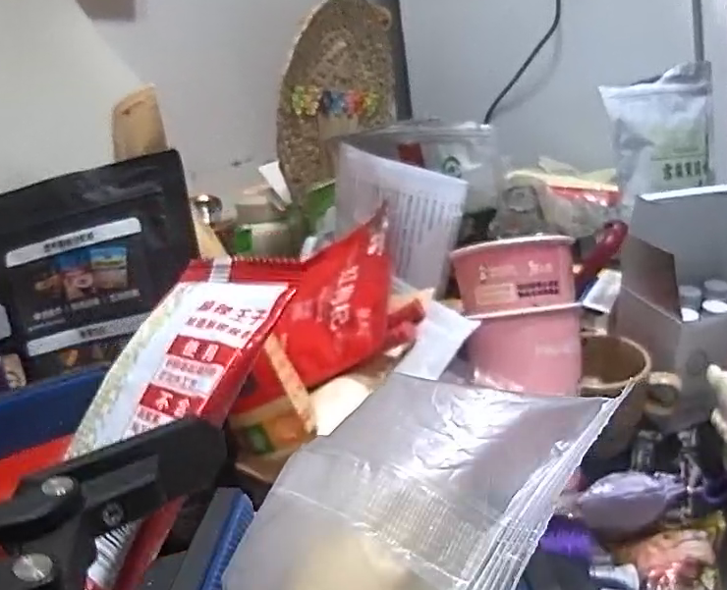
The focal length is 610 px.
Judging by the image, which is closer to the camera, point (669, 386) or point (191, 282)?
point (191, 282)

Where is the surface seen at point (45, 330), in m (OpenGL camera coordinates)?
(-0.187, -0.018, -0.321)

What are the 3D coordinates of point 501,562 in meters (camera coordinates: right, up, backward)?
(0.019, -0.037, -0.076)

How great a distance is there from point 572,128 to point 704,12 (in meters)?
0.277

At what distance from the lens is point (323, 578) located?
0.304 feet

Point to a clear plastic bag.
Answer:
(408,556)

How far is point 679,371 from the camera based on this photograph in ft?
1.388

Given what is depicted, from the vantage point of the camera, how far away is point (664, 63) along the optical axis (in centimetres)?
74.7

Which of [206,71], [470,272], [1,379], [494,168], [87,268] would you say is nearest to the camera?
[1,379]

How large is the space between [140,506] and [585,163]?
0.867 m

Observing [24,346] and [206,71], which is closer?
[24,346]

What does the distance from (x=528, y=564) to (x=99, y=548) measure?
10.9 cm

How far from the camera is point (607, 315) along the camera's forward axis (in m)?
0.523

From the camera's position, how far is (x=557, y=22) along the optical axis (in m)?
0.787

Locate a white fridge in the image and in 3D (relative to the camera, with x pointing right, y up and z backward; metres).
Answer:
(566, 67), at (0.296, 0.340, -0.813)

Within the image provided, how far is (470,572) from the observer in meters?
0.077

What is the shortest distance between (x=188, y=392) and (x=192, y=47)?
58.1 cm

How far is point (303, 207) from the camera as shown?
0.589 meters

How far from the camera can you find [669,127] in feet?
1.626
